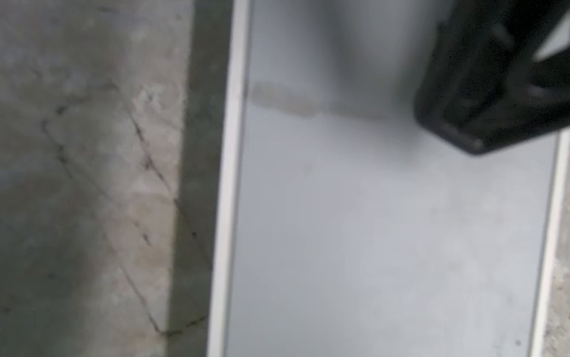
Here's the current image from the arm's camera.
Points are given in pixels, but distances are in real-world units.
[INFO] est. distance pixel column 121, row 46 to pixel column 98, row 7: 0.9 cm
[INFO] lens-to-pixel column 381, row 254 distance: 7.3 cm
[INFO] pixel column 428, row 349 depth: 7.0 cm
[INFO] pixel column 27, row 261 / pixel column 381, row 254 distance: 8.1 cm
[INFO] pixel column 98, row 7 camera distance: 9.8 cm
[INFO] pixel column 121, row 46 distance from viewpoint: 9.7 cm
[INFO] depth of pixel column 271, row 136: 7.7 cm
[INFO] extra camera distance pixel column 27, row 261 compared to pixel column 341, row 304: 2.3 cm
